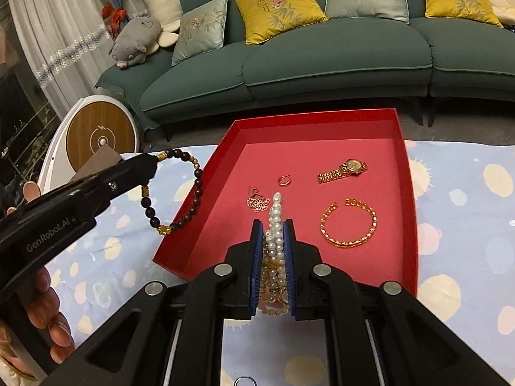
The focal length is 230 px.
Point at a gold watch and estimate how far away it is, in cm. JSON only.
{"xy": [351, 167], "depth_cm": 26.3}
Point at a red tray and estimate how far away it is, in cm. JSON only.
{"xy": [304, 145], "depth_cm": 33.4}
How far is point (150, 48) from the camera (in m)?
1.14
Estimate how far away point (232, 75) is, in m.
0.86
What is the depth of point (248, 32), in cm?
103.0
